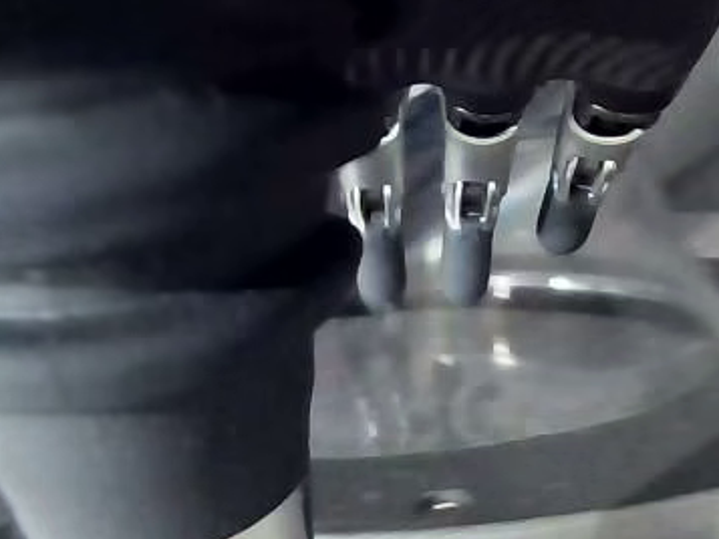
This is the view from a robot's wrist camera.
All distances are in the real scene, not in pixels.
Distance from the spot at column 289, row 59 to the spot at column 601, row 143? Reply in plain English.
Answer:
The real-world distance between the spot at column 601, row 143 and the spot at column 289, row 59 is approximately 10.8 centimeters.
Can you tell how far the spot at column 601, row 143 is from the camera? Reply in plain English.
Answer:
The z-distance from the camera to the spot at column 601, row 143 is 14.0 centimeters.
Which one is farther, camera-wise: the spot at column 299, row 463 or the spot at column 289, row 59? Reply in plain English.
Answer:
Between the spot at column 299, row 463 and the spot at column 289, row 59, the object deeper in the scene is the spot at column 299, row 463.
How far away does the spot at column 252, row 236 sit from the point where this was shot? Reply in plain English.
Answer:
The image puts the spot at column 252, row 236 at a depth of 6.0 centimeters.
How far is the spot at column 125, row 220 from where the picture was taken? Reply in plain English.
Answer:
The depth at the spot at column 125, row 220 is 5.3 centimeters.
